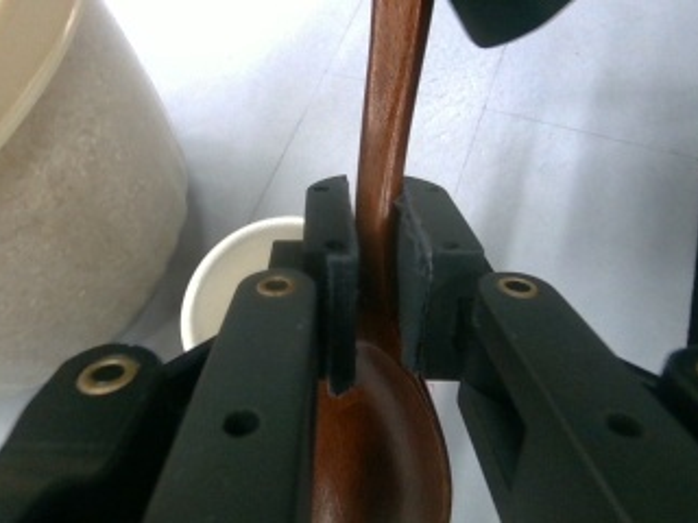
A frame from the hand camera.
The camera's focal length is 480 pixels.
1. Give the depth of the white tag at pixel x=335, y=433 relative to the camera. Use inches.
not in frame
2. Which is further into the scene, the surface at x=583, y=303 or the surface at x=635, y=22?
the surface at x=635, y=22
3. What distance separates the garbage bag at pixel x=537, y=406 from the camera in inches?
garbage bag not visible
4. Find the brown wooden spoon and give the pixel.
x=395, y=99
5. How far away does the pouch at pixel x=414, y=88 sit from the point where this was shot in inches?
not in view
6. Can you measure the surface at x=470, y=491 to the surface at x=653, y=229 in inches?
5.7 inches
